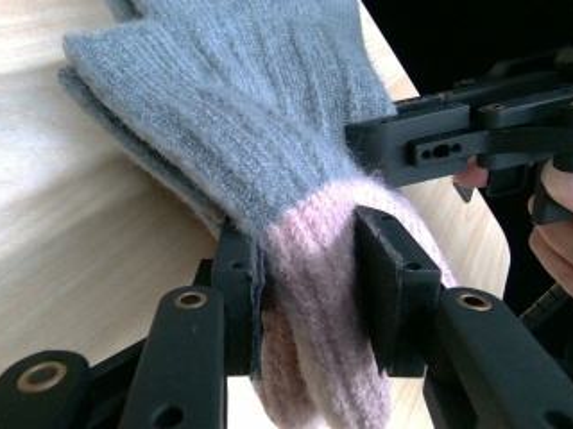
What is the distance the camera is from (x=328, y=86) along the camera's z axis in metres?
0.121

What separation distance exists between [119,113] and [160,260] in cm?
6.3

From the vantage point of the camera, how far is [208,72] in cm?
9.9

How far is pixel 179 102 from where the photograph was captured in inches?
3.60

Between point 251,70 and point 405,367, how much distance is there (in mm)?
86

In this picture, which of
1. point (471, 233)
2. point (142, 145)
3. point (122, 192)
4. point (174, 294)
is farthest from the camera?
point (471, 233)

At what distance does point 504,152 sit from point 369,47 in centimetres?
20.2

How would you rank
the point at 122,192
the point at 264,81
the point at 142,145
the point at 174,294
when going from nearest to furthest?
the point at 174,294, the point at 142,145, the point at 264,81, the point at 122,192

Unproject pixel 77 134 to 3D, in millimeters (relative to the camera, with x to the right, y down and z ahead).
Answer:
(-72, -28, 132)

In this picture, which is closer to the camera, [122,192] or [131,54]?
[131,54]

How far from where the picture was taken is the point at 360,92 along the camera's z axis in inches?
4.78

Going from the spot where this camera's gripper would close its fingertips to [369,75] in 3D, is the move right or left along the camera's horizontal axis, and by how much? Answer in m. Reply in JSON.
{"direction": "right", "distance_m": 0.021}

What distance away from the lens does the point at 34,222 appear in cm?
11.4

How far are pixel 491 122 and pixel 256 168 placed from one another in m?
0.083

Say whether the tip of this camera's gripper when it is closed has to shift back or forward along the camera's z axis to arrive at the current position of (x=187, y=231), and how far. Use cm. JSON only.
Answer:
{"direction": "forward", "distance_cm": 3.4}

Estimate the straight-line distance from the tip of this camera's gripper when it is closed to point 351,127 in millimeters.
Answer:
36

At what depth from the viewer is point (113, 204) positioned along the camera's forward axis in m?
0.132

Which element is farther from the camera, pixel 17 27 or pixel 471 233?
pixel 471 233

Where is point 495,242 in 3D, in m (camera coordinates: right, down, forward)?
(0.179, 0.024, 0.338)

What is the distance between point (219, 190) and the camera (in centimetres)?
8.8

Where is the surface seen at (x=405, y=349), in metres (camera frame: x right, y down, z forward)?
(0.024, 0.027, 0.079)

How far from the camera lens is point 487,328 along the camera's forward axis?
6.3cm

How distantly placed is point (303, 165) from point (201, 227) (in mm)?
68

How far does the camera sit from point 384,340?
0.082 metres

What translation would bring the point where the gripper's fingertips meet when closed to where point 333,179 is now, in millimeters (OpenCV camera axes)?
(6, -16, -13)

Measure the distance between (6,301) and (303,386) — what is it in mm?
84

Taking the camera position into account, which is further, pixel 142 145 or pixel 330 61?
pixel 330 61
